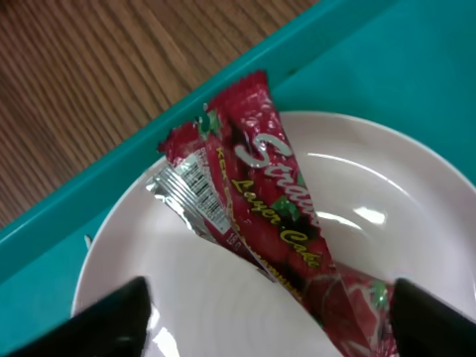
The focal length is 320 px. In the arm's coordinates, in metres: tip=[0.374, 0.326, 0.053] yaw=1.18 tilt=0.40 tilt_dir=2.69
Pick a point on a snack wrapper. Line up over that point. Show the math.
Snack wrapper: pixel (272, 228)
Going straight down, the gripper lands at: (267, 283)
Offset right in the picture ≈ 0.001 m
Offset up in the picture ≈ 0.019 m
Picture right, in the arm's axes = (cos(yaw), sin(yaw)) = (cos(1.18), sin(1.18)) = (0.381, 0.925)
Picture up, in the arm's axes = (-sin(yaw), cos(yaw)) = (-0.925, 0.381)
Move = offset right · picture right + offset up · picture up = 0.001 · (0.381, 0.925) + 0.019 · (-0.925, 0.381) = (-0.017, 0.008) m
Target = tip + move = (0.374, 0.326) + (-0.017, 0.008) = (0.357, 0.334) m
Distance to move = √((-0.017)² + 0.008²) = 0.019 m
Lined up before moving (within 0.02 m)? 0.019 < 0.02, so yes
